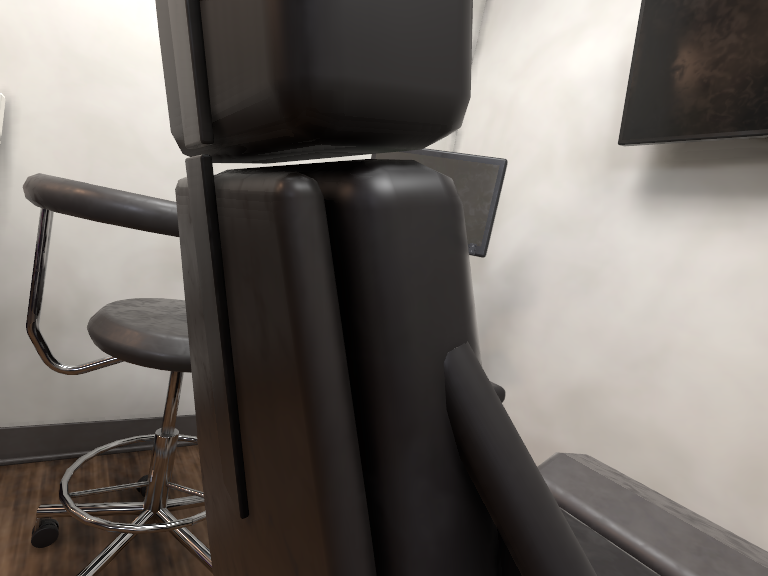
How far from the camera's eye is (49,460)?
151.9cm

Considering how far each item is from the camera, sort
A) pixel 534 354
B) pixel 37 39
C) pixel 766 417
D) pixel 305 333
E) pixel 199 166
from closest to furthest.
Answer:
pixel 305 333 < pixel 199 166 < pixel 766 417 < pixel 37 39 < pixel 534 354

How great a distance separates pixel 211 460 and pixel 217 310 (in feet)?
0.679

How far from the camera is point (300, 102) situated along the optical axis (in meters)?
0.152

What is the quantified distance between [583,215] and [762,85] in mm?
649

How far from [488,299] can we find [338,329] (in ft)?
6.301

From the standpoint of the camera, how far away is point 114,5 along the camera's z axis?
4.538ft

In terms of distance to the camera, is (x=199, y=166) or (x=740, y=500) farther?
(x=740, y=500)

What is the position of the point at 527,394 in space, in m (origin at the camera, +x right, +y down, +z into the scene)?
(0.608, 0.451, 1.801)

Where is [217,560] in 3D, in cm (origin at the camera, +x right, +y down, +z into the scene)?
(-17.6, 28.8, 45.0)

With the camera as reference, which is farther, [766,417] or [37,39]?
[37,39]

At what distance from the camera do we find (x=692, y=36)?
124.5cm

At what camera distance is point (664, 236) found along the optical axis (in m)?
1.448

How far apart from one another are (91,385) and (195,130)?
67.44 inches

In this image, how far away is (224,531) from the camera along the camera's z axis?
0.381m

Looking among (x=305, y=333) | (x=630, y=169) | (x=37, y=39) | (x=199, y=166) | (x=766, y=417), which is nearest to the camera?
(x=305, y=333)

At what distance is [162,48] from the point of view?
0.982ft

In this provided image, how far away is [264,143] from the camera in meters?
0.203

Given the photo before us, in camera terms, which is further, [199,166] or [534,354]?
[534,354]

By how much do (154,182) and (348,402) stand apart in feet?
5.441

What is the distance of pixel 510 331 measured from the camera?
1902 millimetres

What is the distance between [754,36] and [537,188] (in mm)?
834

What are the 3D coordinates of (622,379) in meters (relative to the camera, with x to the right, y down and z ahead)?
(0.845, 0.324, 1.506)
